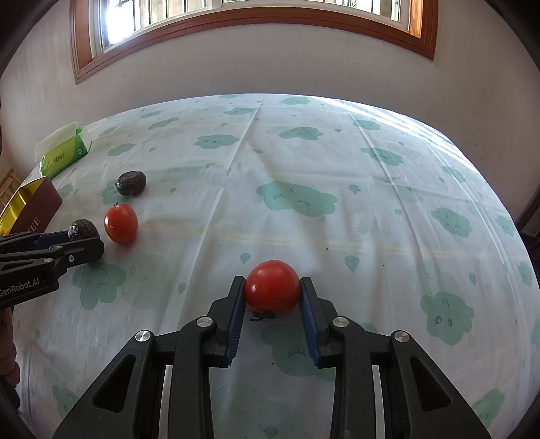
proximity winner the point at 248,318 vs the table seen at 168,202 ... The point at 248,318.
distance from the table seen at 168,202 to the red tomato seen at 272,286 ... 0.137 m.
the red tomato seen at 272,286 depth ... 0.102 m.
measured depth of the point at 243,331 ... 0.110 m.
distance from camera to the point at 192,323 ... 0.076 m.
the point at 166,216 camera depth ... 0.170 m.
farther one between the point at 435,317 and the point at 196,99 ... The point at 196,99.
